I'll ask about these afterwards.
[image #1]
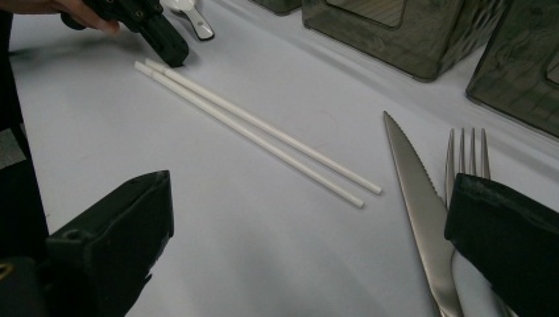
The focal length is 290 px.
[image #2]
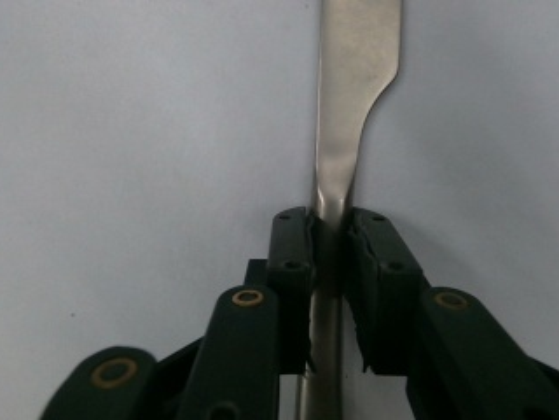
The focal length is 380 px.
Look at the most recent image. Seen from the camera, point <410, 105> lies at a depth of 4 inches.
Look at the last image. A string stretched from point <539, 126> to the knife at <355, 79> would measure 2 inches.
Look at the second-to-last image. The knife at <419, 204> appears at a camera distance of 6 inches.
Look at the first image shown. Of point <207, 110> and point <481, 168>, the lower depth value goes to point <481, 168>.
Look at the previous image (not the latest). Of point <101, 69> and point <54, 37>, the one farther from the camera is point <54, 37>.
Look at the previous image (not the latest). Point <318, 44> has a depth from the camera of 11 inches.
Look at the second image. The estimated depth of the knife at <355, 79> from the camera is 4 inches.
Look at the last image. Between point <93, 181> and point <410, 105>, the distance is 3 inches.
